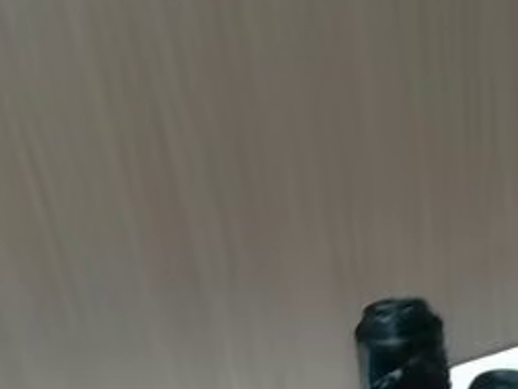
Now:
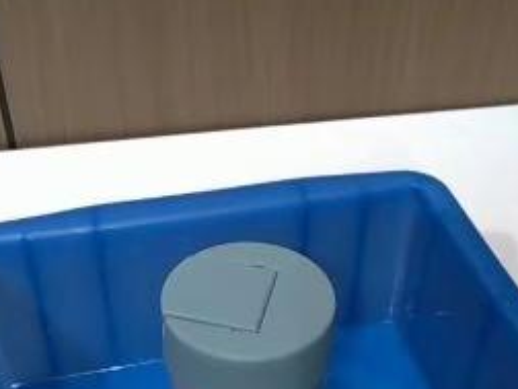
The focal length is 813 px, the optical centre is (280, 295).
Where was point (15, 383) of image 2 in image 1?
out of view
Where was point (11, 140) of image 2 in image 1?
out of view
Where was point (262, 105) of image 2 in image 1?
out of view
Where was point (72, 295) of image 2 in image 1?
out of view
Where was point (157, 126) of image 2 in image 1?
out of view
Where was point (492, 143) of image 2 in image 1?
out of view
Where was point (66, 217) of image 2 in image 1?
out of view
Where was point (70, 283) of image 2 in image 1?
out of view
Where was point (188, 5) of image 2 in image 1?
out of view
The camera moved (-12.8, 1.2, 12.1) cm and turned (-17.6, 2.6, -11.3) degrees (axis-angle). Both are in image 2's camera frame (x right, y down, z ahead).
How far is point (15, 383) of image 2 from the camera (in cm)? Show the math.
Same point in image 1: out of view, so can't triangulate
Depth ≈ 30.2 cm
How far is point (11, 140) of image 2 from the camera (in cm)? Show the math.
Same point in image 1: out of view, so can't triangulate
Depth ≈ 44.1 cm
